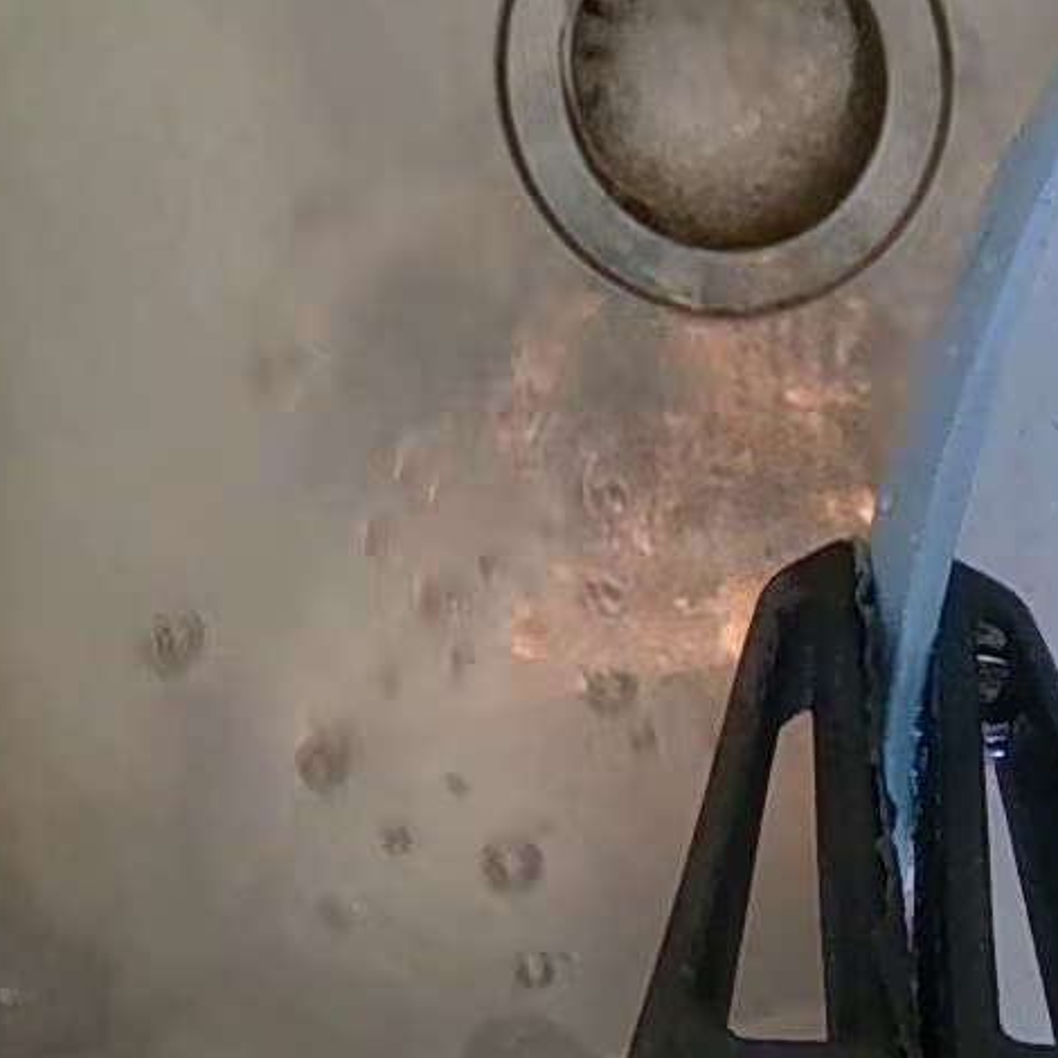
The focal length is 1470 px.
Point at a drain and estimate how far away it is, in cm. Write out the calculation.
Location: (721, 46)
Edges: (500, 74), (946, 74)
Span in the image = 946 - 500 = 446 px
True span ≈ 11.6 cm
Distance from the camera = focal length * true span / span in the image = 1470 * 11.6 / 446 = 38.2 cm
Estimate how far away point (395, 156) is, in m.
0.360
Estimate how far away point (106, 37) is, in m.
0.339
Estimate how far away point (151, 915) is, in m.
0.386
